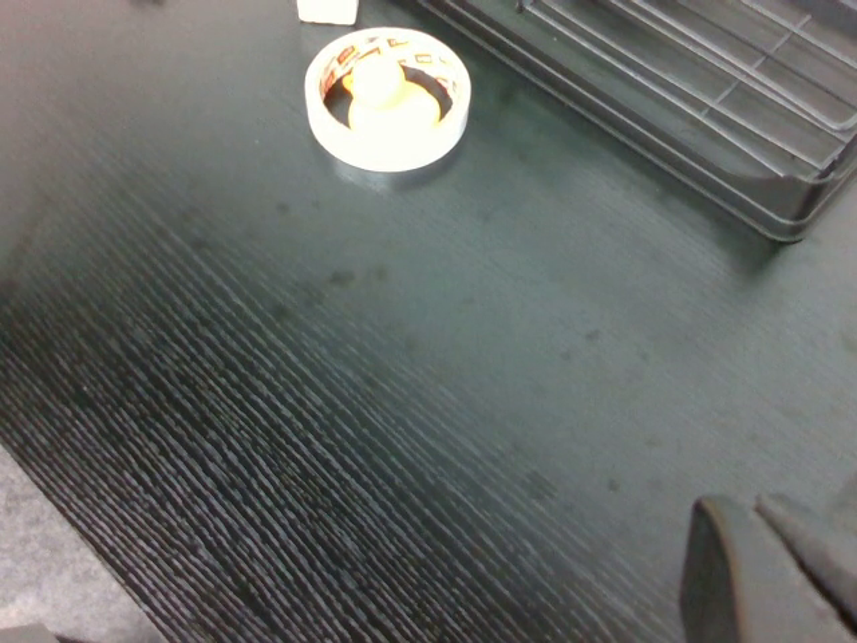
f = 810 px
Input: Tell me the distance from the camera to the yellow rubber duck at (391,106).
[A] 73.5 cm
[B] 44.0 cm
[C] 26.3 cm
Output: [B] 44.0 cm
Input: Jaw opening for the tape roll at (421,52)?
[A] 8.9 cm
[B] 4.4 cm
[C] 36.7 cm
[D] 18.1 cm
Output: [A] 8.9 cm
